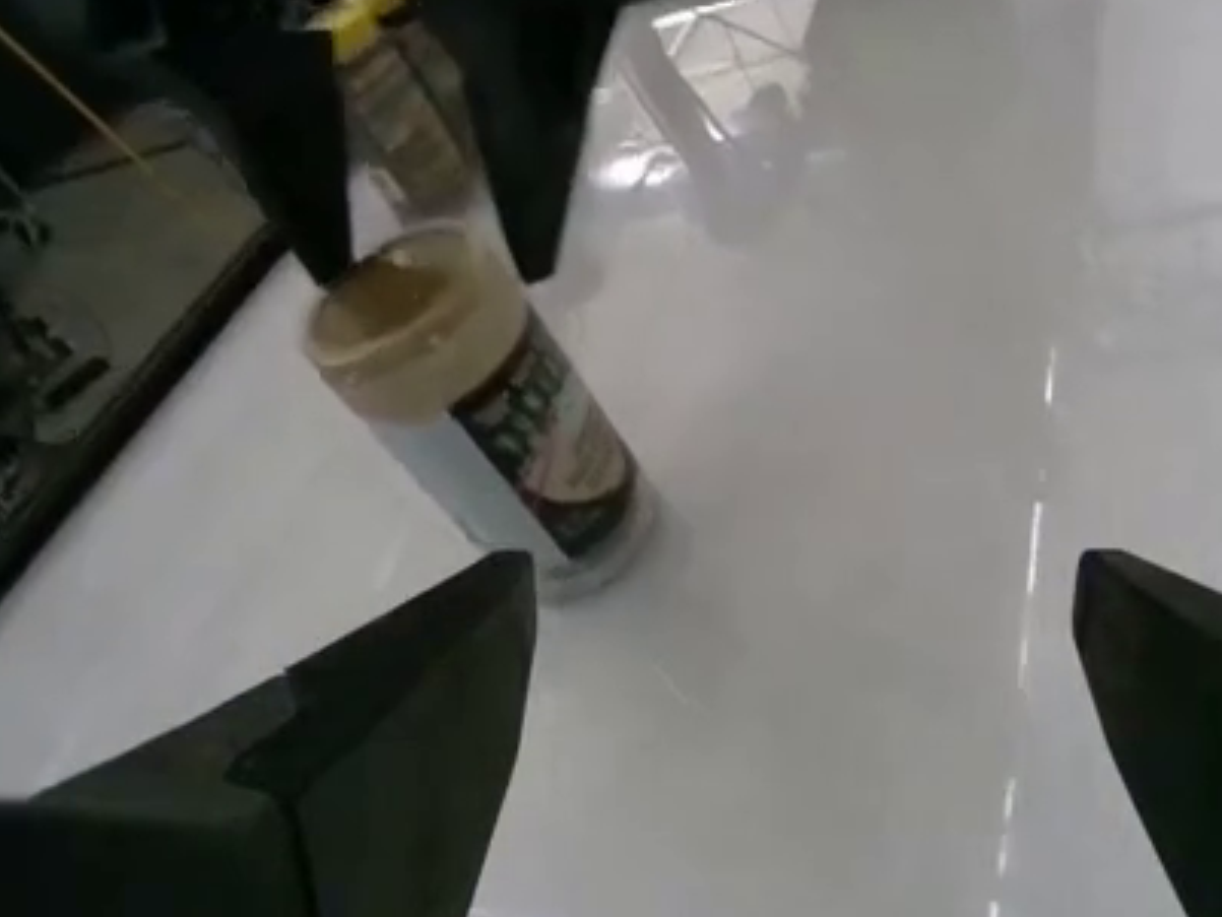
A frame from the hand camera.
Let me know whether the tan-lidded jar at (428,345) exceeds 3.3 in in width.
Options: No | Yes
=> No
Next: overall length of the tan-lidded jar at (428,345).
Options: 0.5 in | 2.2 in | 4.6 in | 1.1 in
=> 4.6 in
